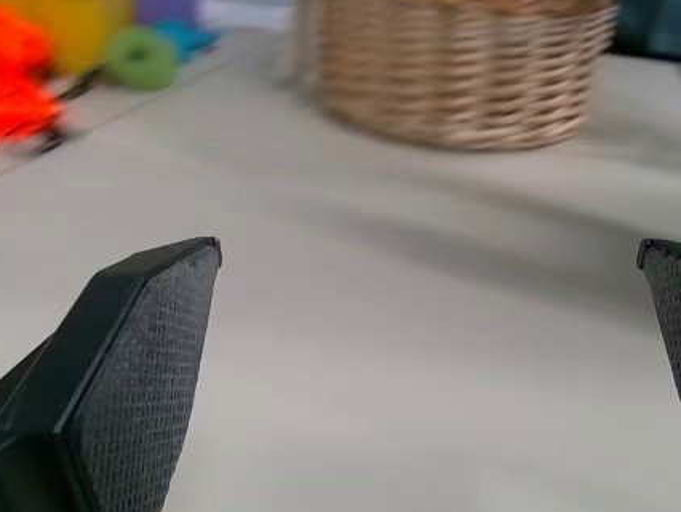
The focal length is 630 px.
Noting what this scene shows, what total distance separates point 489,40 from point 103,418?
1.102ft

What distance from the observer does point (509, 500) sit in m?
0.175

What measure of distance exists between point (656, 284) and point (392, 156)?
0.293m

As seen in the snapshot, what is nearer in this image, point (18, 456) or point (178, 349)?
point (18, 456)

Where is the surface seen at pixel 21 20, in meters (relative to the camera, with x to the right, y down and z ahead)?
(-0.226, -0.168, 0.447)

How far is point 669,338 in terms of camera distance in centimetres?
9.3

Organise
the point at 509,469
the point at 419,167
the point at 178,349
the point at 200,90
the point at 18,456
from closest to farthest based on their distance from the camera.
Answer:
the point at 18,456, the point at 178,349, the point at 509,469, the point at 419,167, the point at 200,90

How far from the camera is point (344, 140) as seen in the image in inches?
15.70

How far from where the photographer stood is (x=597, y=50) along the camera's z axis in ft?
1.258

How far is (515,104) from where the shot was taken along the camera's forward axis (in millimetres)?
372

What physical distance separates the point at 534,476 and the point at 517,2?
261 millimetres

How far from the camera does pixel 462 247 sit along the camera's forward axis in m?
0.292

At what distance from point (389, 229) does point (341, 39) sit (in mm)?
157

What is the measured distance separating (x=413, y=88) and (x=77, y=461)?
34.0 cm

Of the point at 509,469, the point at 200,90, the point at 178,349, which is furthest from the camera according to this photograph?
the point at 200,90

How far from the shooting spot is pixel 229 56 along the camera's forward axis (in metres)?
0.549

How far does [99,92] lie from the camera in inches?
17.98

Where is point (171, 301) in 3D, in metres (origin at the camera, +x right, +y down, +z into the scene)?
(-0.021, 0.006, 0.082)

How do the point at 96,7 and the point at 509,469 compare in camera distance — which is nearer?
the point at 509,469

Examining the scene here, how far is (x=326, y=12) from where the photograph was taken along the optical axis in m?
0.403

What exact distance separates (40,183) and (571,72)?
0.309m

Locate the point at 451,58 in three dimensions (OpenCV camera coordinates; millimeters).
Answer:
(65, -115, 357)
